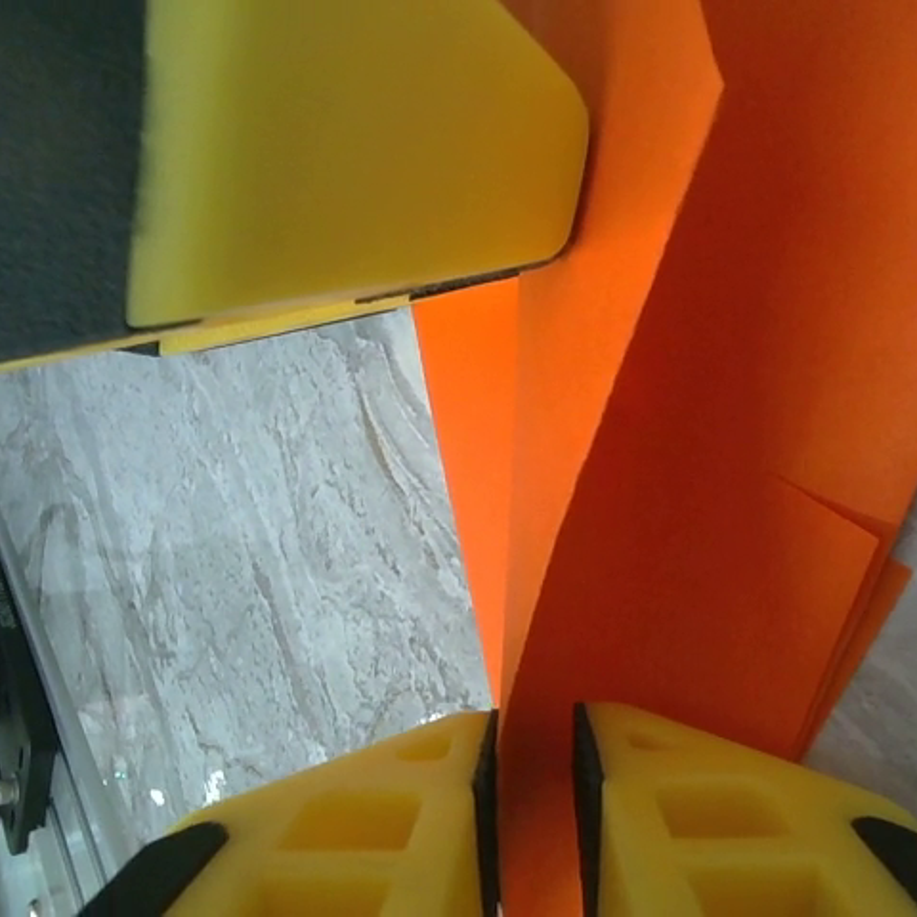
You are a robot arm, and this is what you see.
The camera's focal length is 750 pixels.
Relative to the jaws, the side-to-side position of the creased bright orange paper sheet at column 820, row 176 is 27 mm to the right.
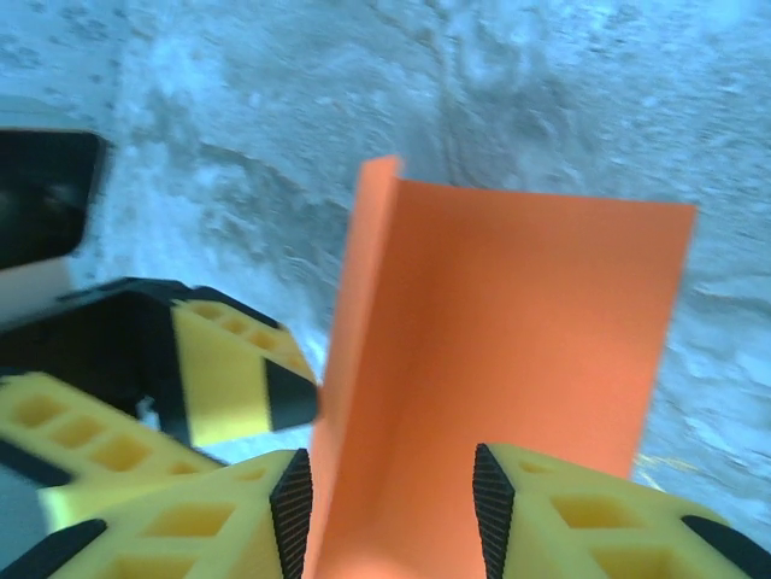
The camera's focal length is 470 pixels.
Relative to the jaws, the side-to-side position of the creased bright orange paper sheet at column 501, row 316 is 40 mm to the right.
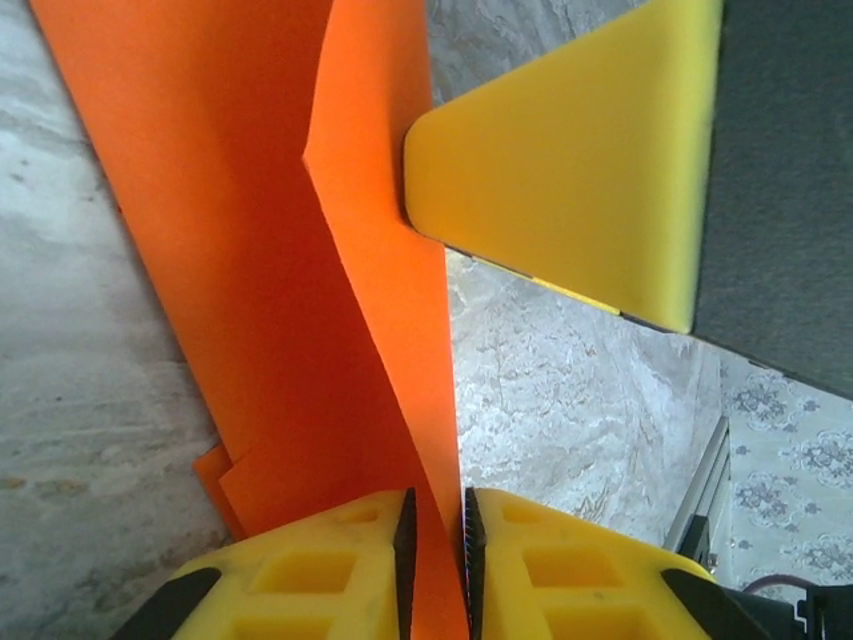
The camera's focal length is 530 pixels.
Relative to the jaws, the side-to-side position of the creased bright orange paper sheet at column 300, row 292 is 19 mm to the left.
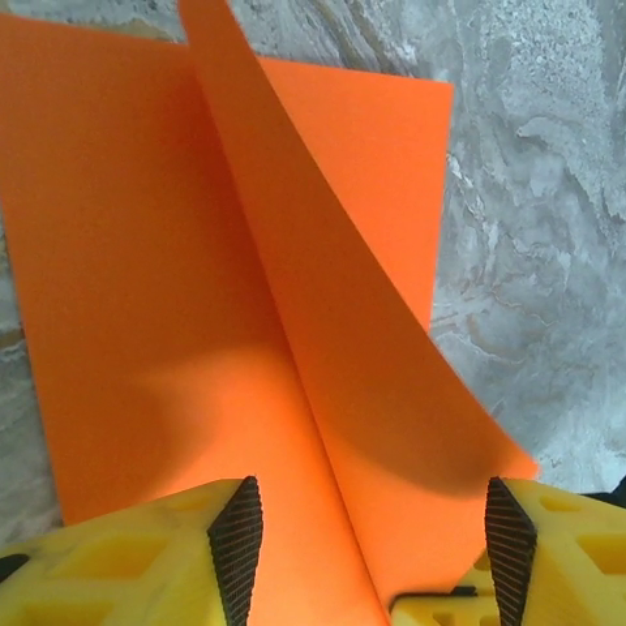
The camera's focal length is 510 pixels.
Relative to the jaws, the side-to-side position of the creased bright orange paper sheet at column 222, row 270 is 29 mm to the left.
